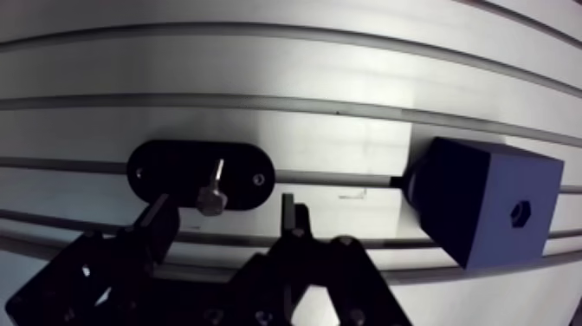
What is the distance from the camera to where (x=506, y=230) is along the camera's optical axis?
0.576 feet

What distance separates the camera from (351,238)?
12.4 centimetres

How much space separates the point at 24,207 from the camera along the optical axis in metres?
0.222

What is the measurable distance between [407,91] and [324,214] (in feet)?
0.353

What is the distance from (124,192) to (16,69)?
0.145 meters

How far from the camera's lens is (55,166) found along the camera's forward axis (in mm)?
222

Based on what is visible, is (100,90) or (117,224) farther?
(117,224)

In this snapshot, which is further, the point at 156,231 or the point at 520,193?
the point at 520,193

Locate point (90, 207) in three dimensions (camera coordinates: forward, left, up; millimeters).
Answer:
(227, 155, -28)

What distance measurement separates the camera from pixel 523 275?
0.846ft

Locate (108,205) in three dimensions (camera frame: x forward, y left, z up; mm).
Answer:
(228, 137, -26)

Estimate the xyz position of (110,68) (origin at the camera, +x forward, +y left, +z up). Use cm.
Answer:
(20.5, 12.7, 7.4)

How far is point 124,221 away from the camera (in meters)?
0.231

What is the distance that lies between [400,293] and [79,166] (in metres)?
0.278

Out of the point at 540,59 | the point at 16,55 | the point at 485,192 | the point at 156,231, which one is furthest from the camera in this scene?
the point at 540,59

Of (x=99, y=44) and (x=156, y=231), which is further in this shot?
(x=99, y=44)

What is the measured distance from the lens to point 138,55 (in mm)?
204

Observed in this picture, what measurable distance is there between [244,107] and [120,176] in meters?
0.105

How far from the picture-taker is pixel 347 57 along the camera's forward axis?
214 mm

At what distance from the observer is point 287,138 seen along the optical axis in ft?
0.738

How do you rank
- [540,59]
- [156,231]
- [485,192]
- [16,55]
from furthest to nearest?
[540,59] → [16,55] → [485,192] → [156,231]

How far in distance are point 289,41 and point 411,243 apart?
0.183m

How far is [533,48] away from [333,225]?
0.236 metres
